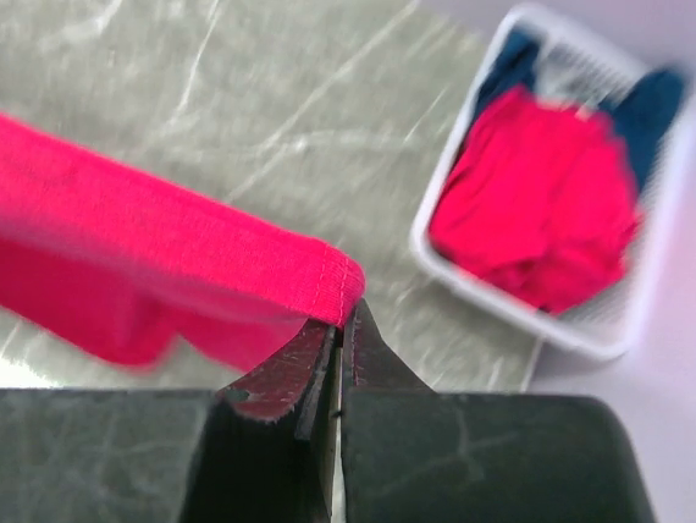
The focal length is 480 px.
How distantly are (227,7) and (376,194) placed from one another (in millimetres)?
293

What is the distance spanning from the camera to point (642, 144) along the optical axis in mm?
553

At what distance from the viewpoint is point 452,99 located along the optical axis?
61.8cm

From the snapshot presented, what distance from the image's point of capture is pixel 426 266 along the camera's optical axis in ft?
1.517

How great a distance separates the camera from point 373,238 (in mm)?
564

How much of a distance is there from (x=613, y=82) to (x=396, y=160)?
284mm

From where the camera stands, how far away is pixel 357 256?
0.557m

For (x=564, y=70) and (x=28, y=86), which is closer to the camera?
(x=28, y=86)

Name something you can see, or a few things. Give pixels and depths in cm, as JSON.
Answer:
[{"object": "dark blue shirt", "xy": [651, 97], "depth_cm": 54.9}, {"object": "basket", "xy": [547, 324], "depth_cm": 47.8}]

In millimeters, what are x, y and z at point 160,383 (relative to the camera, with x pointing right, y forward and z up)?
(-190, 493, -123)

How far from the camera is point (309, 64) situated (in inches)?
23.07

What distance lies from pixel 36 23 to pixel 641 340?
738 mm

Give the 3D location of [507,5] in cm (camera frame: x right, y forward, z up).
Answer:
(20.0, 58.3, 32.1)

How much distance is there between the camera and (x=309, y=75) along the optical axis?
0.583m

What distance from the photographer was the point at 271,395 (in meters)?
0.076

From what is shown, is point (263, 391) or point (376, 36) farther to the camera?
point (376, 36)

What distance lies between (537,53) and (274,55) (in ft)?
1.022

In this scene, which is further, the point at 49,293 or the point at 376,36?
the point at 376,36
